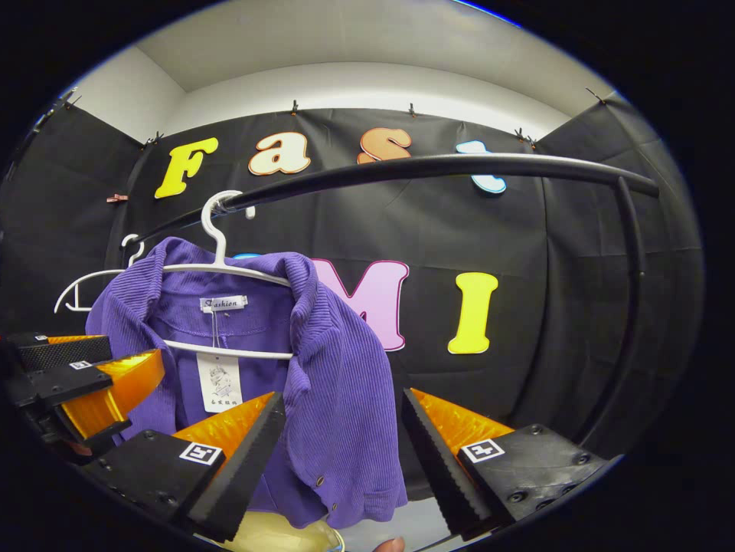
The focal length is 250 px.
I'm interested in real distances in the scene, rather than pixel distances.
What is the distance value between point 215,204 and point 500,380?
3.186ft

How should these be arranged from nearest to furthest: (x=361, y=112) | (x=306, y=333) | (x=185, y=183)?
(x=306, y=333) → (x=185, y=183) → (x=361, y=112)

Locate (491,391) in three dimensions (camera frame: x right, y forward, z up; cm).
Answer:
(46.1, 71.5, -46.1)

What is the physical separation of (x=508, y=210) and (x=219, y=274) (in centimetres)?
92.1

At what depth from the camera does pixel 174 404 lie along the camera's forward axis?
0.625ft

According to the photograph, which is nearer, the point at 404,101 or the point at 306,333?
the point at 306,333

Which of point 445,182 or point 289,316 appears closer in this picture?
point 289,316

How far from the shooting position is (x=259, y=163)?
71.3 cm

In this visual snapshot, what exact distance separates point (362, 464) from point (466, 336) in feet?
1.874

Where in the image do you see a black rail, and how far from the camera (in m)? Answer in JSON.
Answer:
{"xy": [431, 165], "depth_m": 0.145}

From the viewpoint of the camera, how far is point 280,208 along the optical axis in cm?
70.3

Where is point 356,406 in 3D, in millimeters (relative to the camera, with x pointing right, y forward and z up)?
(-9, 252, -175)

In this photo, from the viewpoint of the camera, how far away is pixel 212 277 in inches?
8.78

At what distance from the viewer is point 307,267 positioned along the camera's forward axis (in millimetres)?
242

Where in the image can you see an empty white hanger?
(80, 287)

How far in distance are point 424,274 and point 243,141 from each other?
0.856m

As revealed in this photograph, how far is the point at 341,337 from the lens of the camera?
0.246 metres

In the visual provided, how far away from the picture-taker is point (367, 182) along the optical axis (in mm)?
167

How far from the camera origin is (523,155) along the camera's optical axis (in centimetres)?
12.2

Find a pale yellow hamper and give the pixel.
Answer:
[281, 533]

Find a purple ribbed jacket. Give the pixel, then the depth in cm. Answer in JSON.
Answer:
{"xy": [339, 376], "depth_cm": 23.9}
